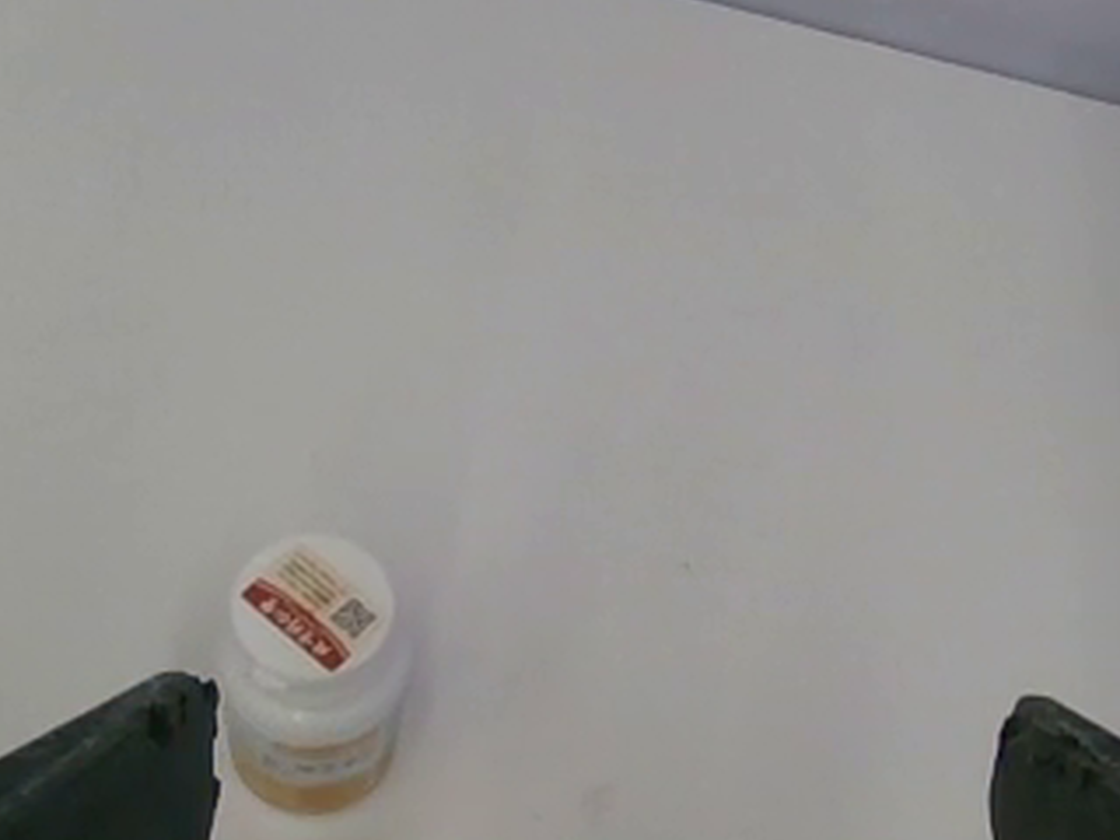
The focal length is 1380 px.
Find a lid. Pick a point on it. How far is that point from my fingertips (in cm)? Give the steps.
Where the fingertips would meet: at (595, 721), depth ≈ 14.9 cm
Lid: at (309, 607), depth ≈ 32.8 cm
Ahead = object depth - fingertip depth = 32.8 - 14.9 = 17.9 cm
Right of the fingertips ≈ -7.2 cm
Down from the fingertips ≈ -0.5 cm
Straight-line distance = √(ahead² + right² + down²) = √(17.9² + (-7.2)² + (-0.5)²) = 19.3 cm
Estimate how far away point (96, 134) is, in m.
0.506
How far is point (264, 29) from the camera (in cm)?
54.5
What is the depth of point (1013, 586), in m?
0.502
